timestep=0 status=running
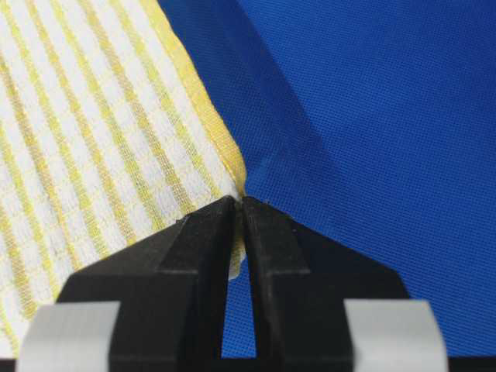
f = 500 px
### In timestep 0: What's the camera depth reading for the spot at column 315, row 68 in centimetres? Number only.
24.9

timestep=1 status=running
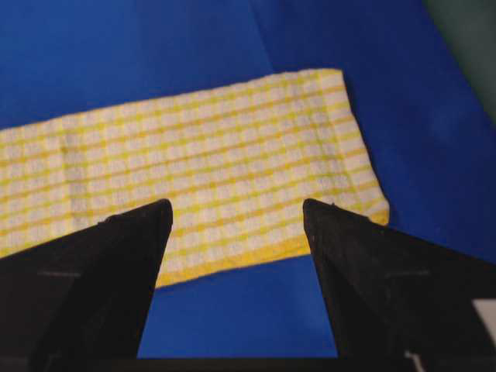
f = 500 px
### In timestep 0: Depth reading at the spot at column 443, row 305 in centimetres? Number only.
21.5

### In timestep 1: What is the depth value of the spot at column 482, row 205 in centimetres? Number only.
35.1

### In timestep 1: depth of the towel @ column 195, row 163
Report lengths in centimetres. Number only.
35.3

